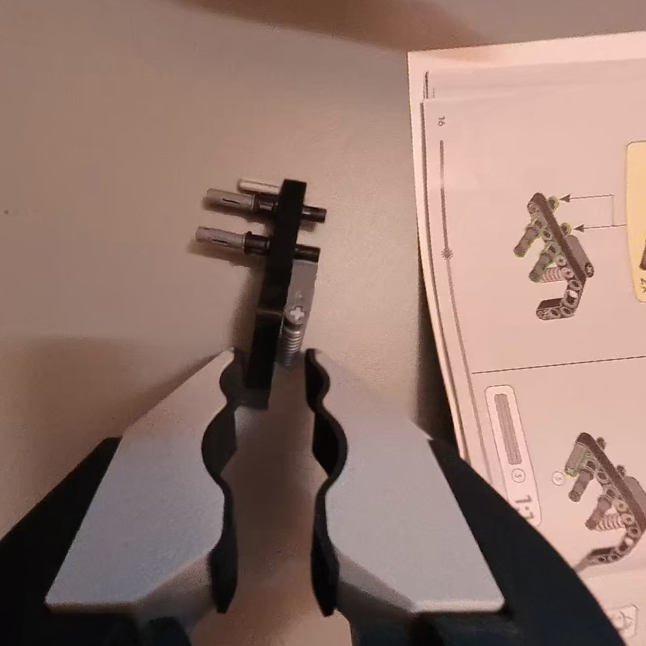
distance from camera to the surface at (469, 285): 0.168 m.
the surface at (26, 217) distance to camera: 0.146 m.
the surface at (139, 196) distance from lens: 0.153 m.
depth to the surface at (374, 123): 0.167 m.
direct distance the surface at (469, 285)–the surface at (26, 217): 0.156 m.
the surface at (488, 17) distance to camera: 0.175 m.
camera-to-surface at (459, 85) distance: 0.172 m.
